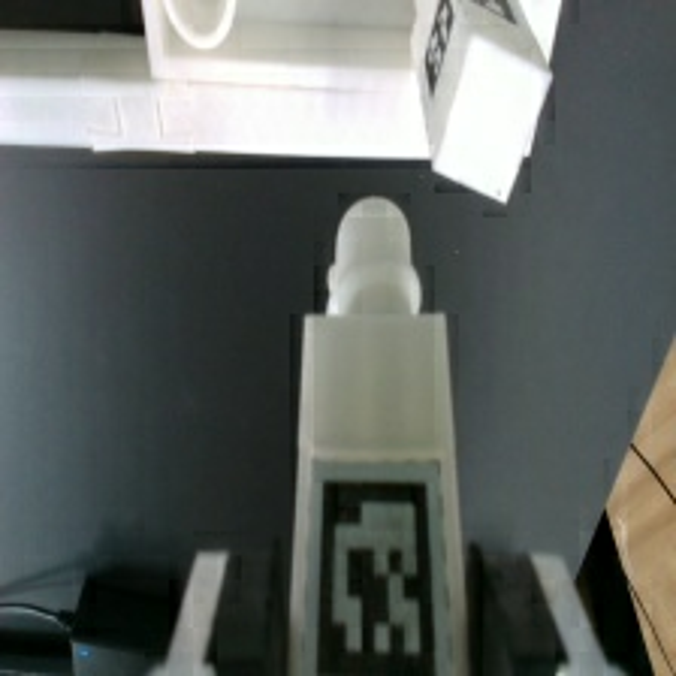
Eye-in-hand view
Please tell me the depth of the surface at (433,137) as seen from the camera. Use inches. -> 7.1
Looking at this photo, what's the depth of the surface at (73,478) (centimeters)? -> 38.3
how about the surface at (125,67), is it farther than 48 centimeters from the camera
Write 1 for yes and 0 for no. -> 0
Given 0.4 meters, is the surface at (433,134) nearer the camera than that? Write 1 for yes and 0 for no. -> 1
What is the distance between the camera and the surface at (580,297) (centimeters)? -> 32.3
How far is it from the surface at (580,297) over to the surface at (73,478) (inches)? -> 15.3
